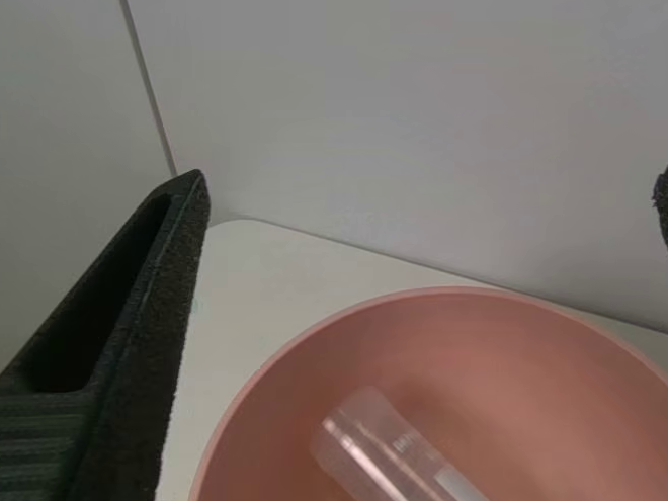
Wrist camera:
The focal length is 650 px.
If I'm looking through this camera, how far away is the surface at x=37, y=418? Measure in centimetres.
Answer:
Depth: 7.3 centimetres.
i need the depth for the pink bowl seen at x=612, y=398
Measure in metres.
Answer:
That's 0.207 metres.
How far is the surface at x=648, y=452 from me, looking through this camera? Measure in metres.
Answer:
Somewhere near 0.200 metres.
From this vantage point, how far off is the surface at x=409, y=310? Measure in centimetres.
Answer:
Approximately 21.9 centimetres.
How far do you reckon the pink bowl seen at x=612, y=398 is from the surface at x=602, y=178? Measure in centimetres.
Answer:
They're about 8.7 centimetres apart.
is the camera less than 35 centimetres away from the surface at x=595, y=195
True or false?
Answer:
True.
